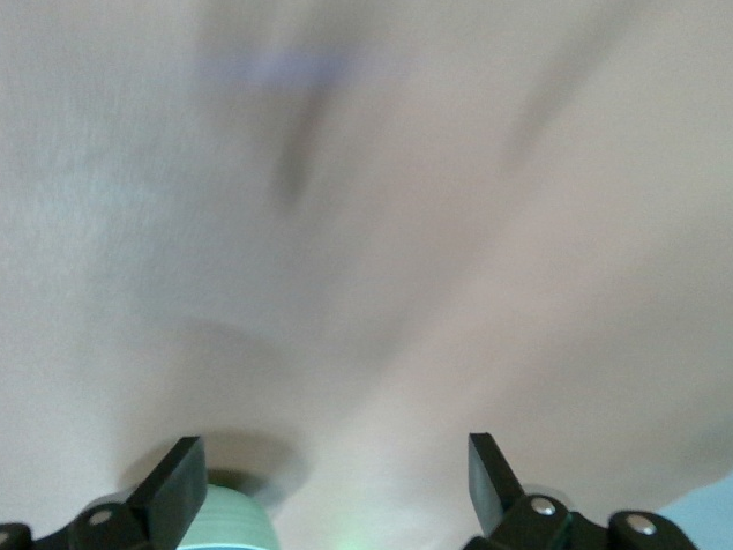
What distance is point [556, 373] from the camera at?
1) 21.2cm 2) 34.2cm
2) 34.2cm
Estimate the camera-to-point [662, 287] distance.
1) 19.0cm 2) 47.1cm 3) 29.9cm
3) 29.9cm
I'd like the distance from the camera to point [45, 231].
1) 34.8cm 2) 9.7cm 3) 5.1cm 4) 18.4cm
4) 18.4cm
